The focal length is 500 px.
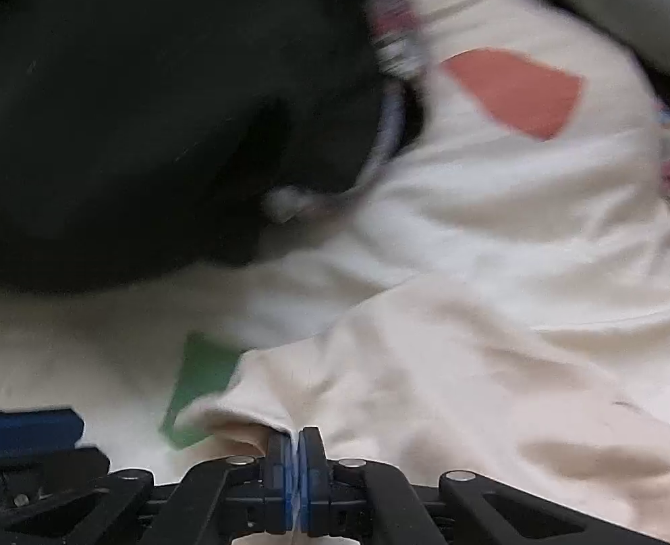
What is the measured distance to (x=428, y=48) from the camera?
0.905ft

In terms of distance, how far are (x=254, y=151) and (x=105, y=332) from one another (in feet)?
0.41

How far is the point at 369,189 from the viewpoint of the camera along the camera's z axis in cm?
25.2

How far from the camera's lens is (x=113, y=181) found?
149 millimetres

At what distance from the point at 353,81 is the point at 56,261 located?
0.504 ft

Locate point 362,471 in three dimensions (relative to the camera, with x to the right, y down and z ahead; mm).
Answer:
(6, 41, 99)

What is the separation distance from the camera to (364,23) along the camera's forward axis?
0.24 metres

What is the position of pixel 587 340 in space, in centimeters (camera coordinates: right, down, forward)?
(12.2, 3.0, 21.9)

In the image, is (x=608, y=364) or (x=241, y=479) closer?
(x=241, y=479)

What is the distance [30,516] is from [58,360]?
0.591 feet

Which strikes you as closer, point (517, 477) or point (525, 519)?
point (525, 519)

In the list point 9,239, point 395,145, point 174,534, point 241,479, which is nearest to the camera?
point 174,534

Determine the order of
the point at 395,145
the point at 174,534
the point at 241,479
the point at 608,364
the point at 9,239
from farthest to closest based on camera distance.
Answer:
the point at 395,145, the point at 608,364, the point at 9,239, the point at 241,479, the point at 174,534

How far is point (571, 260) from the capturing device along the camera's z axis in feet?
0.81

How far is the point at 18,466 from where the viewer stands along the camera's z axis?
134mm

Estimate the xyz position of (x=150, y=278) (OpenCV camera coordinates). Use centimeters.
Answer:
(-8.8, 0.2, 23.0)

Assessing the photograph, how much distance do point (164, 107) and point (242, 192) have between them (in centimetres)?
4.3

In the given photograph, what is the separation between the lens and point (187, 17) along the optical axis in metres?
0.18

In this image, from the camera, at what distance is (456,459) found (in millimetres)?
149

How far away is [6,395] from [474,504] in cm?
23.0

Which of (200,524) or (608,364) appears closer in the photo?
(200,524)

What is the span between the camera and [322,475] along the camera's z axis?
0.326ft

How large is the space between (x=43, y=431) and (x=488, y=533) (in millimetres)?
160
